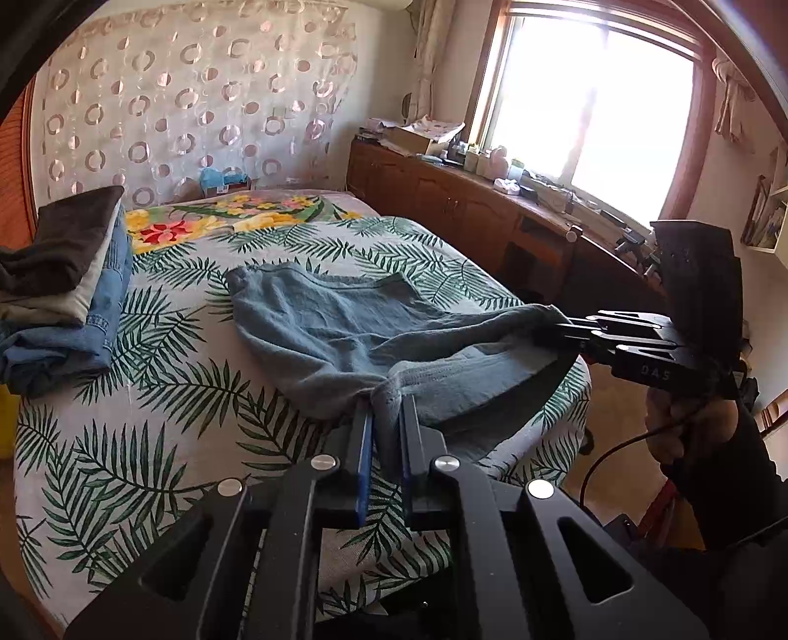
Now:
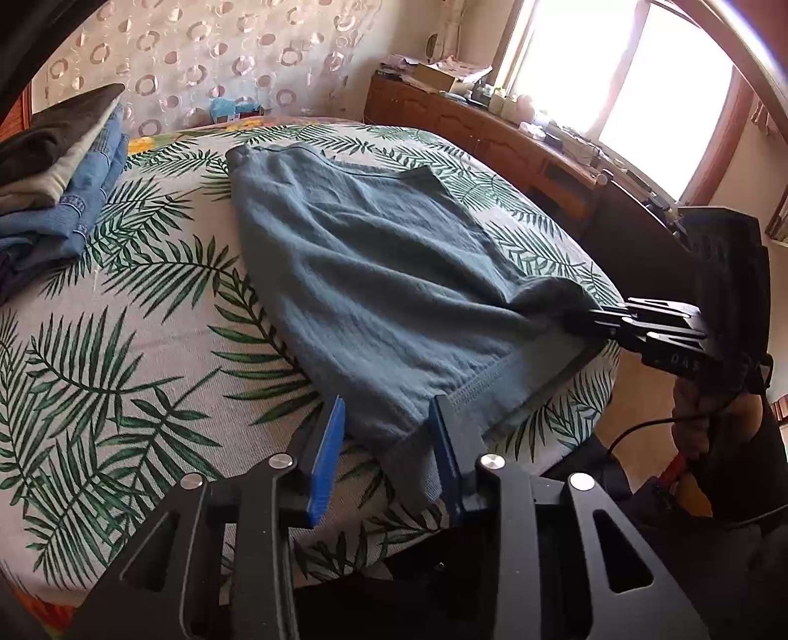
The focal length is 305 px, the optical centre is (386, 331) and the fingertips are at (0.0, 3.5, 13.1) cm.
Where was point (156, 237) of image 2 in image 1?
[176, 358]
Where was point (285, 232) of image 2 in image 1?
[285, 358]
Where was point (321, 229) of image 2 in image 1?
[314, 353]
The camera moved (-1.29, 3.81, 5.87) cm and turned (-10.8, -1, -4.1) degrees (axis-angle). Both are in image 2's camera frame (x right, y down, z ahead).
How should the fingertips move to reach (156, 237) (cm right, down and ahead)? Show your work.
Match in image 1: (176, 358)
Lens distortion: too large to triangulate
Estimated depth ~ 17.5 cm
Right of the camera ~ -17.5 cm
Down from the camera ~ -7.2 cm
Offset = (right, down, depth) - fingertips = (-17.5, -7.2, 17.5) - (0.0, 3.5, 13.1) = (-17.5, -10.7, 4.4) cm
If I closed now, would that point be between the fingertips? no
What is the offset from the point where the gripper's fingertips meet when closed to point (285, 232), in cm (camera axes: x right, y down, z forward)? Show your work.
Match in image 1: (285, 358)
Lens distortion: too large to triangulate
Estimated depth ~ 17.7 cm
Right of the camera ~ -6.3 cm
Down from the camera ~ -6.2 cm
Offset = (right, down, depth) - fingertips = (-6.3, -6.2, 17.7) - (0.0, 3.5, 13.1) = (-6.3, -9.7, 4.6) cm
If I closed now, would that point be between the fingertips? no
